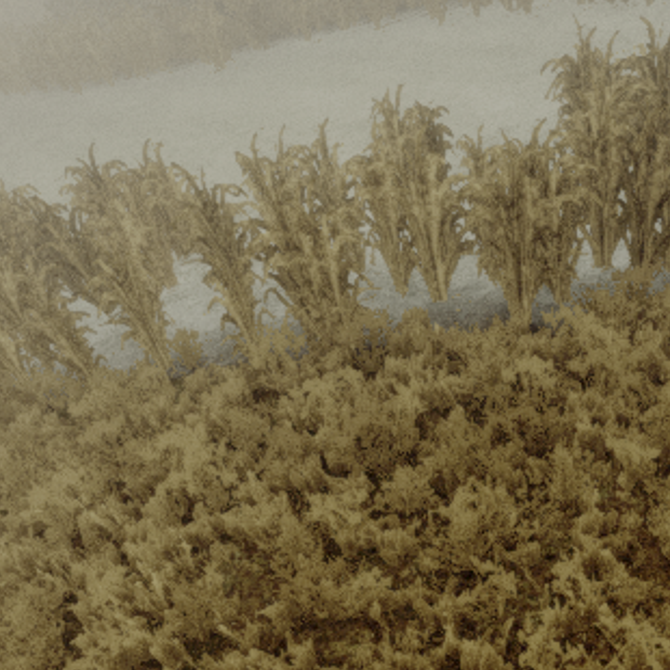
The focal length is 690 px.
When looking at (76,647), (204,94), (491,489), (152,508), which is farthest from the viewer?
(204,94)

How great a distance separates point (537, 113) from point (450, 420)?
30.7 ft

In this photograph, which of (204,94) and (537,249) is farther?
(204,94)

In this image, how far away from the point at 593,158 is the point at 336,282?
312 centimetres

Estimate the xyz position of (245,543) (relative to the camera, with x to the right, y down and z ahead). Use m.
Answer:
(-0.77, 1.86, 6.02)

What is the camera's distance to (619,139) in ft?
23.5

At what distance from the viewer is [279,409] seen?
7.15 metres

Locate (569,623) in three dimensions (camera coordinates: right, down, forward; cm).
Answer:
(160, 196, 433)

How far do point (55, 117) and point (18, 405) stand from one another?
59.1 ft

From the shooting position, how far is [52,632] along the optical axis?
551 centimetres

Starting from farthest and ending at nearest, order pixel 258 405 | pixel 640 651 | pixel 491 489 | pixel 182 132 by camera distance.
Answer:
1. pixel 182 132
2. pixel 258 405
3. pixel 491 489
4. pixel 640 651

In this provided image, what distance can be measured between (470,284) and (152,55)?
20313mm

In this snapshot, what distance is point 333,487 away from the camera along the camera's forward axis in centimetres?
598

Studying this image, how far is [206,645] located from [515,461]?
288cm

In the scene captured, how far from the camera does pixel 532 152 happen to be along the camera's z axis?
708 centimetres

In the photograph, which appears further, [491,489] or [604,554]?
[491,489]

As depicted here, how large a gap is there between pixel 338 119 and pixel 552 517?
13.2 m

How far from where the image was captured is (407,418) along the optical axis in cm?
622

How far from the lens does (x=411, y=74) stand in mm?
18258

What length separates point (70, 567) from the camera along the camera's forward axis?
6347 mm

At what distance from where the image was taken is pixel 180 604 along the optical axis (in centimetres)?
513

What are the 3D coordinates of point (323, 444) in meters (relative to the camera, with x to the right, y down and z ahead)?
(-0.09, 1.05, 6.47)

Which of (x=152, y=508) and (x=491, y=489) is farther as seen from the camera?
(x=152, y=508)
